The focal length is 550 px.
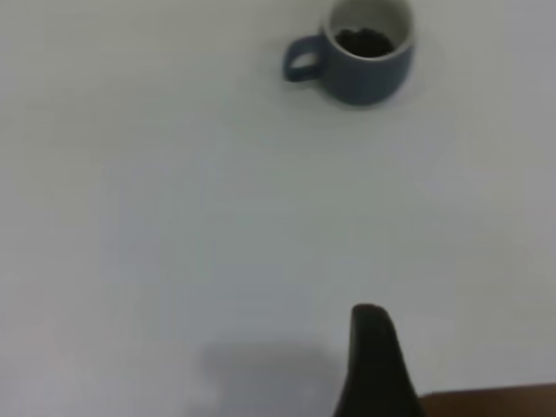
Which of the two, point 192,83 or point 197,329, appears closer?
point 197,329

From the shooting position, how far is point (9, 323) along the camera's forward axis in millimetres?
510

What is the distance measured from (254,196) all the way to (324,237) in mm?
78

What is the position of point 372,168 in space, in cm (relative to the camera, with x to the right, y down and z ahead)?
(9.1, -3.9, 53.2)

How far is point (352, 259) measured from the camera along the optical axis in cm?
51.2

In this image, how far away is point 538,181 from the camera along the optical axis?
52.3 centimetres

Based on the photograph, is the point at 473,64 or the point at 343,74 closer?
the point at 343,74

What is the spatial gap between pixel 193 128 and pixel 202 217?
9.2 cm

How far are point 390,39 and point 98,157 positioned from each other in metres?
0.299

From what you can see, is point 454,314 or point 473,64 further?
point 473,64

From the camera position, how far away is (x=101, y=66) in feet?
1.858

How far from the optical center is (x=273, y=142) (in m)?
0.541

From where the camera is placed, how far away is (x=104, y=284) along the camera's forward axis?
0.515 metres

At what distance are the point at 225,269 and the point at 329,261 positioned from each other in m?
0.097

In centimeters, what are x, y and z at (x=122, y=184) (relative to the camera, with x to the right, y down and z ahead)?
(-15.1, -2.3, 53.6)

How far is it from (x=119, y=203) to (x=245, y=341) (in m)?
0.179

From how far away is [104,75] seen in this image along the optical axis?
22.19 inches

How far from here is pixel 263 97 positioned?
0.553 meters

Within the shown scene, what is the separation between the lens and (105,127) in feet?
1.807

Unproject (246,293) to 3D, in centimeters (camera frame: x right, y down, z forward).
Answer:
(-2.9, 7.9, 50.8)

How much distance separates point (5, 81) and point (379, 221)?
0.400 meters
